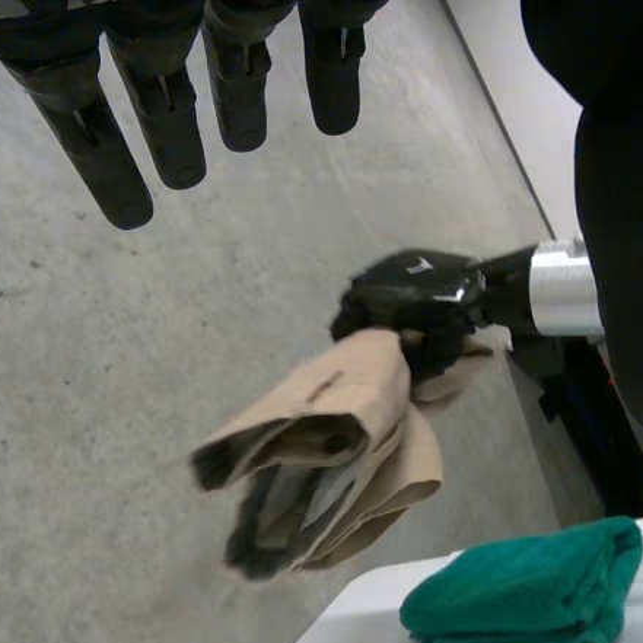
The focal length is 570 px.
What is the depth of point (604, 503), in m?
1.865
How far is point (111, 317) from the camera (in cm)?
75.0
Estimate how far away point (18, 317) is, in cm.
65.7
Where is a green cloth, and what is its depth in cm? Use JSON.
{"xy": [527, 595], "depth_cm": 52.0}
